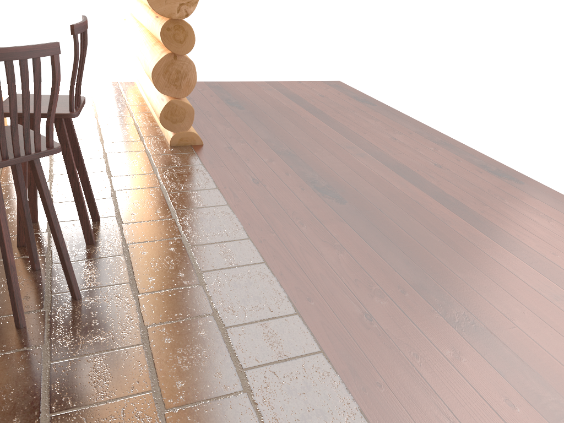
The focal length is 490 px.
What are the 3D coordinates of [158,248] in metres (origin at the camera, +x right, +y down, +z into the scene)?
(-0.79, 0.24, 3.12)

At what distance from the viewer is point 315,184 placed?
13.9 ft

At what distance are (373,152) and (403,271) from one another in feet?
7.18

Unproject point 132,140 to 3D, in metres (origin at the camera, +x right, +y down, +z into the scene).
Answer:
(-1.47, -0.70, 4.81)

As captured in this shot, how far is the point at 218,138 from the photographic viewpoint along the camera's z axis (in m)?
5.06

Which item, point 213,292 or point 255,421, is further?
point 213,292

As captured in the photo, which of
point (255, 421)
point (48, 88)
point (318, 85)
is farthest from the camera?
point (318, 85)

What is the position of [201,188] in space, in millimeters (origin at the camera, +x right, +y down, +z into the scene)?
(-656, -190, 3969)

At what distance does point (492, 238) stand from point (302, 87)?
14.7ft

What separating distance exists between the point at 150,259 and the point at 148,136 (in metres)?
2.28

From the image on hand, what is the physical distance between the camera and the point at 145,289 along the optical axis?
108 inches

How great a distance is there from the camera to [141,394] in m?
2.10

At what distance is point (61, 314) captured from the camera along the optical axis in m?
2.50

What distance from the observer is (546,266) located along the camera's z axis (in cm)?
332

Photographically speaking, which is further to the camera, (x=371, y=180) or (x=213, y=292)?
(x=371, y=180)

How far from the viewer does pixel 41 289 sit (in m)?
2.66

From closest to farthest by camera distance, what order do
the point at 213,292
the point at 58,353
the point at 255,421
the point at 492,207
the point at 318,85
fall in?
the point at 255,421 → the point at 58,353 → the point at 213,292 → the point at 492,207 → the point at 318,85

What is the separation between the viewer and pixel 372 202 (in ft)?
13.1

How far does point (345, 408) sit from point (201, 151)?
3134 millimetres

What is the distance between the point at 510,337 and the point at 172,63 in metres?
3.47

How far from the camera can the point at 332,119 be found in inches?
238

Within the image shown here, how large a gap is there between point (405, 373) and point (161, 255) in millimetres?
1601

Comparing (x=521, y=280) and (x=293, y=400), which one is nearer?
(x=293, y=400)
